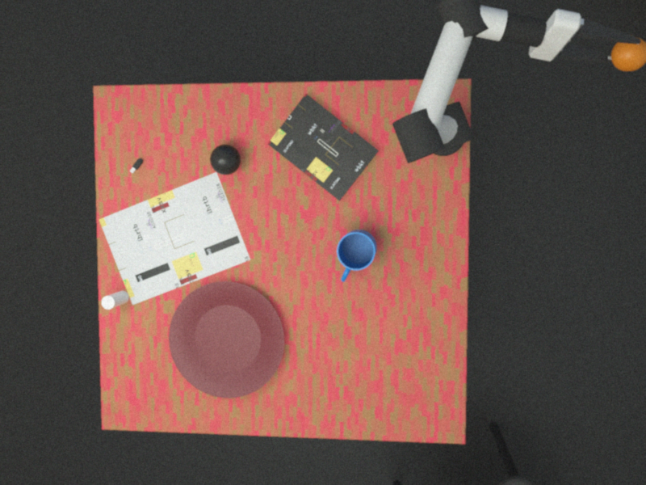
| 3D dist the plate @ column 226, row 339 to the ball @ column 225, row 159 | 0.4 metres |
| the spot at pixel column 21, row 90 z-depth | 2.3 metres |
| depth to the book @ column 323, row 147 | 1.5 metres |
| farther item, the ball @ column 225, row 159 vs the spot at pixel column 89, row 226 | The spot at pixel column 89, row 226 |
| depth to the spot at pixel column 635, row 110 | 2.1 metres |
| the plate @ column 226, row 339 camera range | 1.5 metres |
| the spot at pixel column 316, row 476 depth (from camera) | 2.3 metres |
